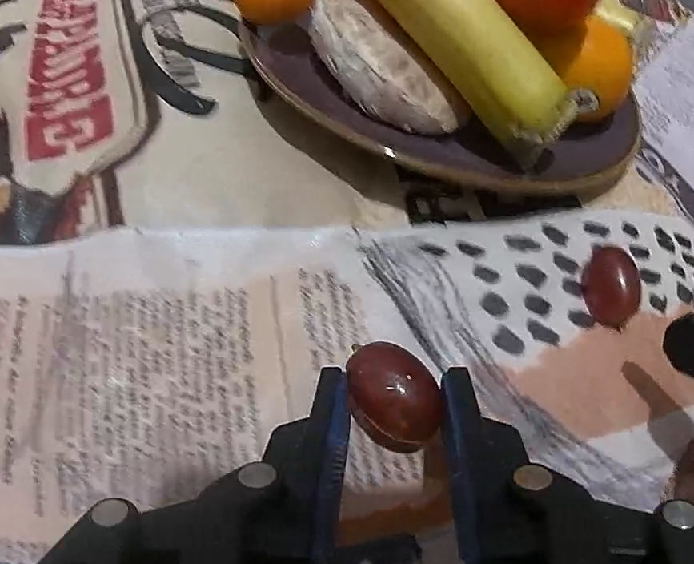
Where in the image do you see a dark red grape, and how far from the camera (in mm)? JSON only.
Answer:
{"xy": [395, 408], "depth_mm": 114}

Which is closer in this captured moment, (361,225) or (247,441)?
(247,441)

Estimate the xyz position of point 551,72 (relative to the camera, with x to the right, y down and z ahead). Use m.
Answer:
(0.071, -0.074, 0.151)

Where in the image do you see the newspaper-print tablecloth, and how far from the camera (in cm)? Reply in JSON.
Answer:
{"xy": [76, 343], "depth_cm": 13.3}

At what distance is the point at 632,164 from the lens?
0.638ft

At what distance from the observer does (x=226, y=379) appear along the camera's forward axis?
0.437 ft

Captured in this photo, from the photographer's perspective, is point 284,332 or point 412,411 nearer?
point 412,411

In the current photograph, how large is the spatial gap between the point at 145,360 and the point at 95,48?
16.0 centimetres

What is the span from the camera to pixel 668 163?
209 mm

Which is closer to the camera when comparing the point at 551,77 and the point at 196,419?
the point at 196,419

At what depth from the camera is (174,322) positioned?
5.50 inches

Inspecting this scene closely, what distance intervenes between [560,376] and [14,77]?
0.845 feet

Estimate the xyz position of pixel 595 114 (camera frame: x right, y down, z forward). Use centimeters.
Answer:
(10.5, -7.1, 18.1)

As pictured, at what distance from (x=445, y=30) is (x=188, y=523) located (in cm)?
15.9

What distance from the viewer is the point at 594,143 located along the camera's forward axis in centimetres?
18.6

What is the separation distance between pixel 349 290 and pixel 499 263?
0.051 m

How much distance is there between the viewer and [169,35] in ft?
0.649

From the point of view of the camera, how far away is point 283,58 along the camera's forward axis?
0.581ft

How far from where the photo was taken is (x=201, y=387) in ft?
0.430
